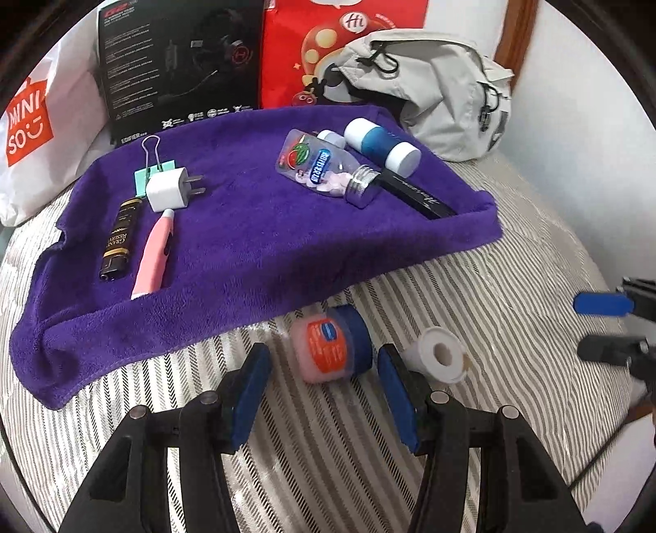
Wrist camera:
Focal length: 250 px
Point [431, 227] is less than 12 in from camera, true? Yes
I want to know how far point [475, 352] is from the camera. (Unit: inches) 5.4 in
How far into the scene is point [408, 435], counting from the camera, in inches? 2.7 in
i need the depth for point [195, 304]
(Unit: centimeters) 10.1 cm
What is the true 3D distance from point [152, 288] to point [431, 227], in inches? 6.5 in
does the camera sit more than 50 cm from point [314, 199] No
